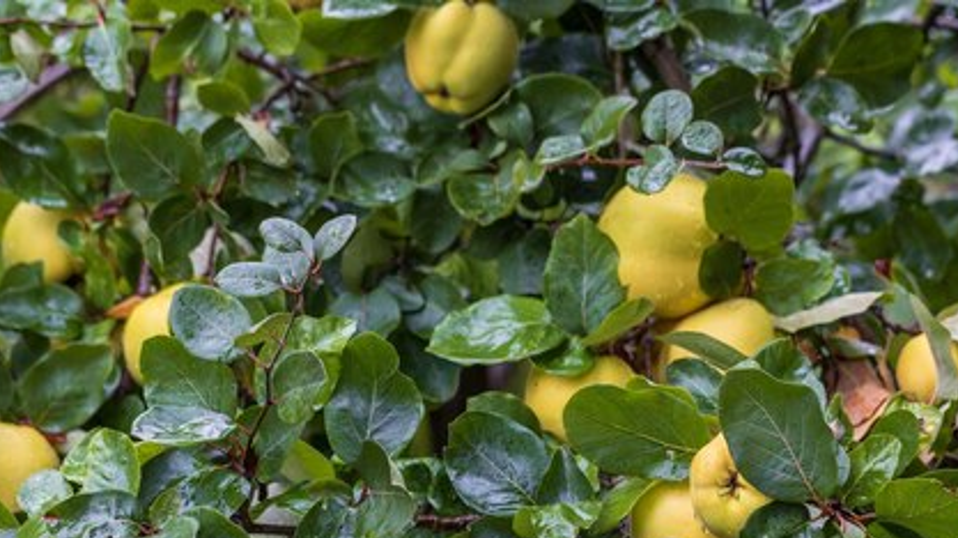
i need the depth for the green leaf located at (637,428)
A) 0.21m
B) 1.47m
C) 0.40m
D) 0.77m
B) 1.47m
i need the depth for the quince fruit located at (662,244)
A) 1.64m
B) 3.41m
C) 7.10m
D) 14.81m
A) 1.64m
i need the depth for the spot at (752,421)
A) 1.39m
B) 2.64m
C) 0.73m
A) 1.39m
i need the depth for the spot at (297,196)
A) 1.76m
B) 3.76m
A) 1.76m
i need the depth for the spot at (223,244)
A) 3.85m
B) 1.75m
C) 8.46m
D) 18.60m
B) 1.75m
